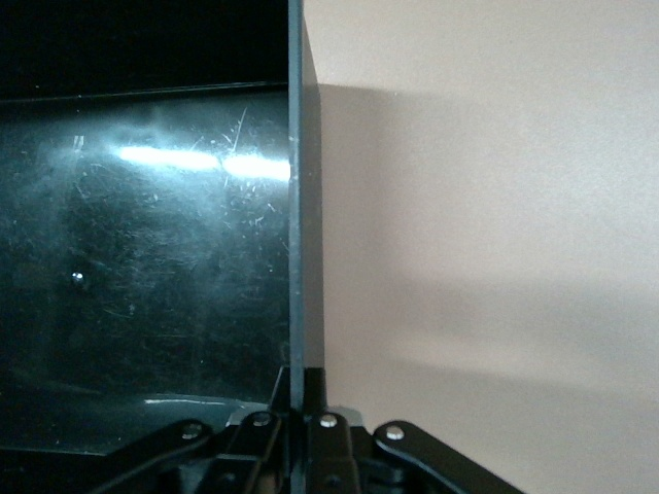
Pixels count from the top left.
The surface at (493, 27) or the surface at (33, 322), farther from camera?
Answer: The surface at (33, 322)
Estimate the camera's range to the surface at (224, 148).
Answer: 23 centimeters
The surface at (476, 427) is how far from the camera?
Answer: 23 centimeters
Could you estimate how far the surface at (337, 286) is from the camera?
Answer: 23 centimeters
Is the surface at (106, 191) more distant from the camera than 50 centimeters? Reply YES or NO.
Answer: NO
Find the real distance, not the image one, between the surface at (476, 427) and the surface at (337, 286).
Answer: 12 centimeters
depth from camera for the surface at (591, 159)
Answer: 21 centimeters
